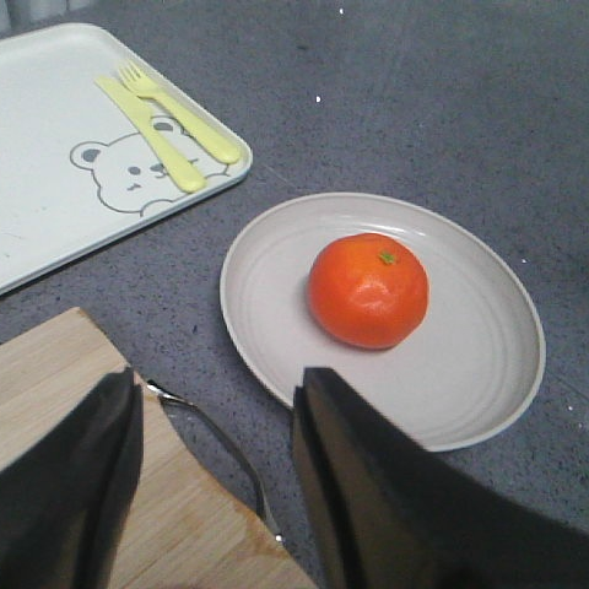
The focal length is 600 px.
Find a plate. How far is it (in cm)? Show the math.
Location: (460, 379)
Endpoints: (224, 266), (544, 365)
Apparent size = sqrt((544 - 224)^2 + (365 - 266)^2) = 335 px
Physical size ≈ 19.6 cm
Distance = focal length * physical size / apparent size = 600 * 19.6 / 335 = 35.1 cm
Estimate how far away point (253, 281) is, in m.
0.403
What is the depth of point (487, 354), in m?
0.384
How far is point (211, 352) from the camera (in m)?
0.369
